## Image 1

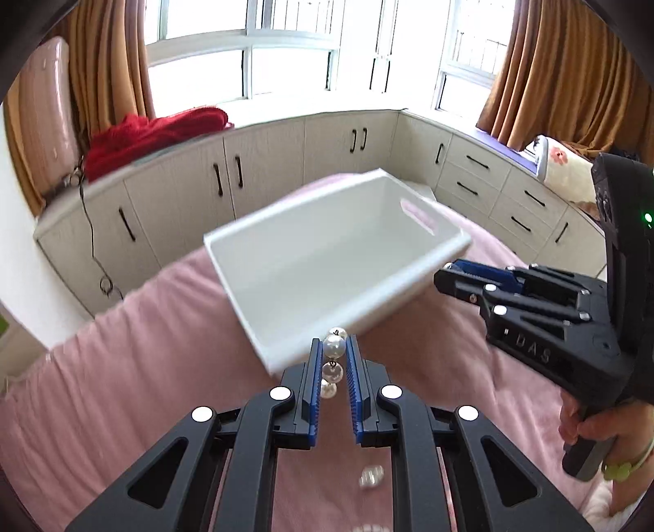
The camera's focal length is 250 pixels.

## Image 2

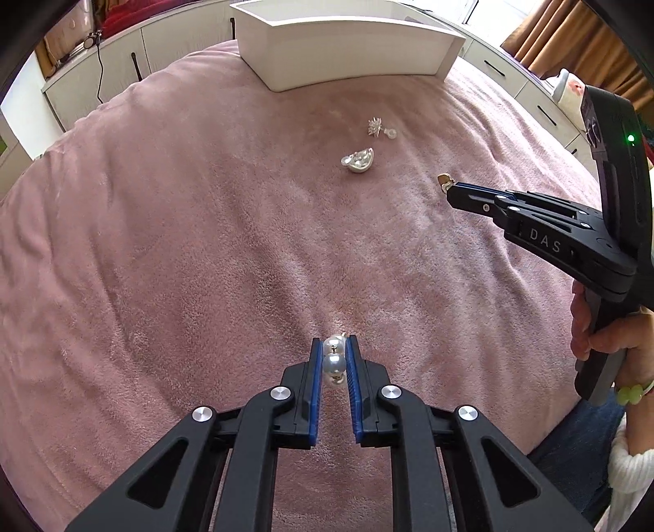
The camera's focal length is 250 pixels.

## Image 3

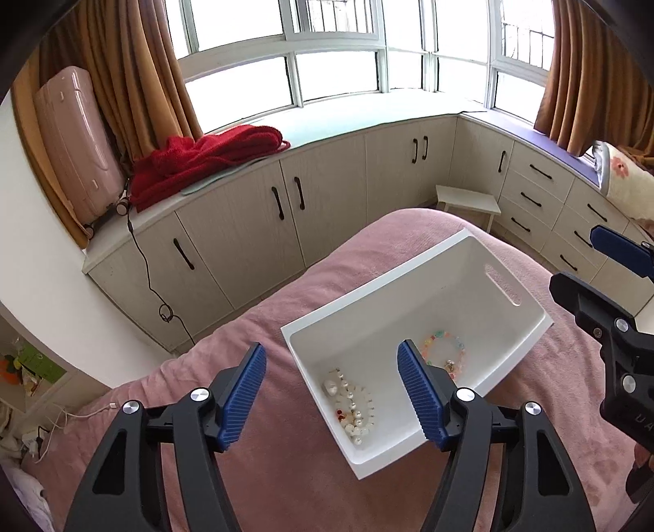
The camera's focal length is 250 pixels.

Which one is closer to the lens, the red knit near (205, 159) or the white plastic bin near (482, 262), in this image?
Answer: The nearer one is the white plastic bin.
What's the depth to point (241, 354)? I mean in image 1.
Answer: Its depth is about 28.4 centimeters.
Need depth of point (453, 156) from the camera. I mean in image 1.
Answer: 111.1 centimeters or so.
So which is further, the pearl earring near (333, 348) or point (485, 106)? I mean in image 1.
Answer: Looks like point (485, 106).
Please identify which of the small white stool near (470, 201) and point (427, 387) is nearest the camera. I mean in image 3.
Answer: Closer: point (427, 387)
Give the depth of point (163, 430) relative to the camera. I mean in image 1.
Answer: Somewhere near 20.9 centimeters.
